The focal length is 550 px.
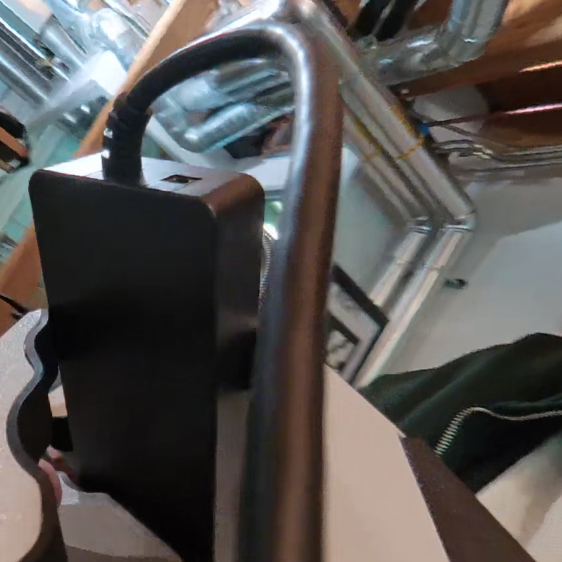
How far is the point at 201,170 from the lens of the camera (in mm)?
115

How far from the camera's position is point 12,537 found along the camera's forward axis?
0.06 m

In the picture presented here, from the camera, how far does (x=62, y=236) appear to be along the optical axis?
0.12m

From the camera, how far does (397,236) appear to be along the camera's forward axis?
12.583 feet

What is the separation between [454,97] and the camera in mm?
3722

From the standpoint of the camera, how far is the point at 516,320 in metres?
3.03

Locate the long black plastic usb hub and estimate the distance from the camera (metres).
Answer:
(138,348), 0.116 metres

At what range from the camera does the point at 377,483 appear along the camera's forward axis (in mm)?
84

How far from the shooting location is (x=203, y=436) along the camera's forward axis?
0.12 meters
